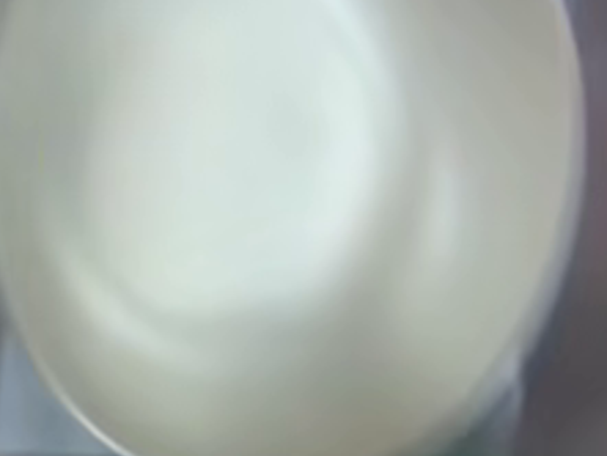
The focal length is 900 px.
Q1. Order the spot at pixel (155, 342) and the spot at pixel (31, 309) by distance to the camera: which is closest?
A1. The spot at pixel (31, 309).

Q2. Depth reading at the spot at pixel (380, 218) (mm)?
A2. 330 mm.

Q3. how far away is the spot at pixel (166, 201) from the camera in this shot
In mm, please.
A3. 298 mm.

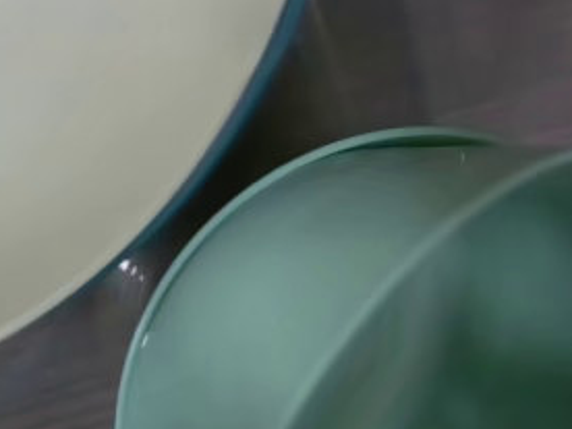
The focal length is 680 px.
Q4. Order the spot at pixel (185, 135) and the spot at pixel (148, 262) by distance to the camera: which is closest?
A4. The spot at pixel (185, 135).

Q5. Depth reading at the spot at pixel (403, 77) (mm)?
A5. 192 mm.

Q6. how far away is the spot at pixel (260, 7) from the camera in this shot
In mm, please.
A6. 123 mm.

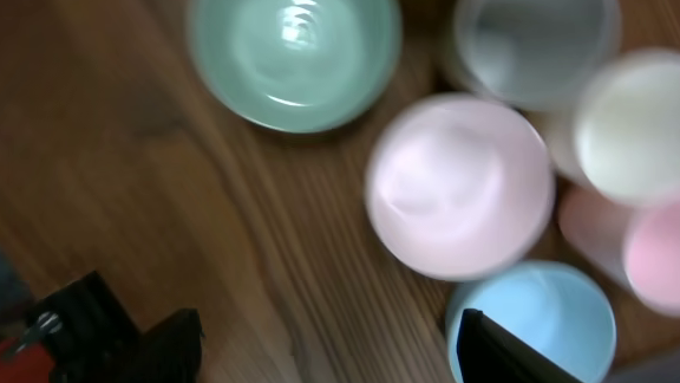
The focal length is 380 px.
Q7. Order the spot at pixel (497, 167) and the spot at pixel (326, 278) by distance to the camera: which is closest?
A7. The spot at pixel (497, 167).

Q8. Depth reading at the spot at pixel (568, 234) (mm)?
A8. 290 mm.

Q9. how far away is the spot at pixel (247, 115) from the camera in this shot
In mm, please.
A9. 269 mm.

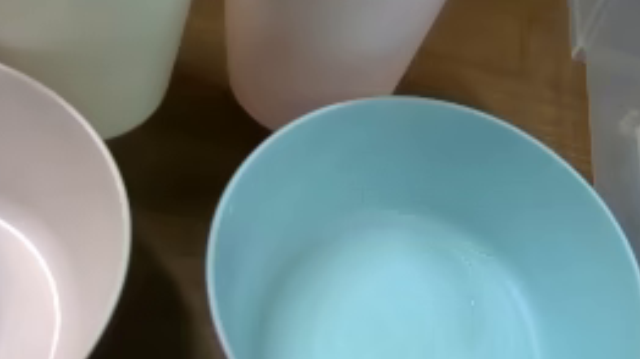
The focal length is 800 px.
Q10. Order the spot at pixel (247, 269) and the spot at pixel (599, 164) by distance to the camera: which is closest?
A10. The spot at pixel (247, 269).

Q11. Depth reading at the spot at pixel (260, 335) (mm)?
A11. 236 mm.

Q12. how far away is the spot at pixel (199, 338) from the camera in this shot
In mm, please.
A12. 237 mm.

